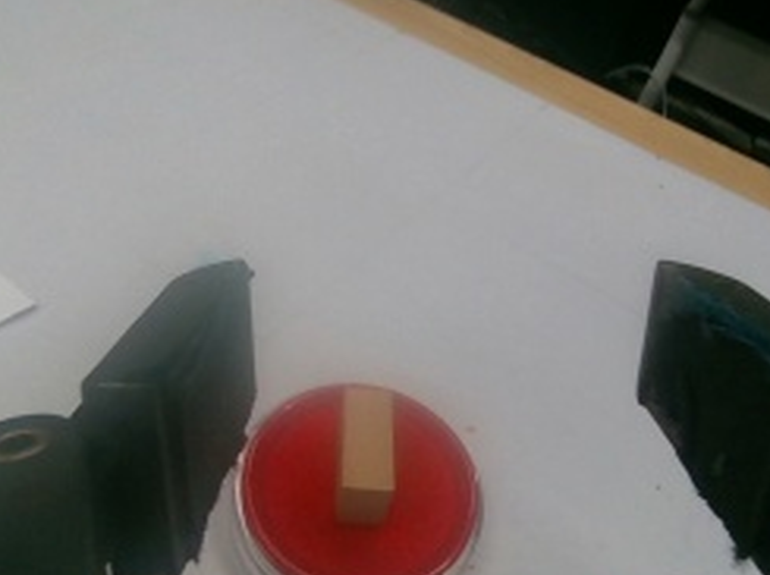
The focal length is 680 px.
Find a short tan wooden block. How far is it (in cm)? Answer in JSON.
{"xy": [369, 457], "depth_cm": 19.7}
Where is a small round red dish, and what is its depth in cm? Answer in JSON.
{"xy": [429, 529], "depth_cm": 20.9}
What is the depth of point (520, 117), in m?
0.429
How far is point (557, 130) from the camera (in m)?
0.428
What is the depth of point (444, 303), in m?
0.301
